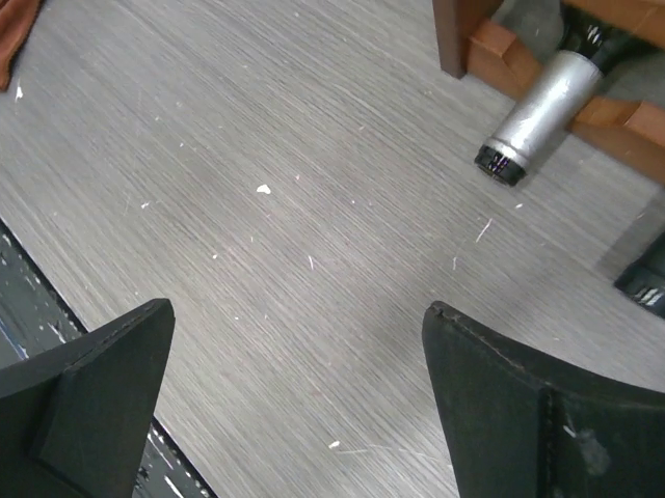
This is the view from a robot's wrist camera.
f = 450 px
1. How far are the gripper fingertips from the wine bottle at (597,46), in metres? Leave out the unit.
0.203
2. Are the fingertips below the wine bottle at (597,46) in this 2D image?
yes
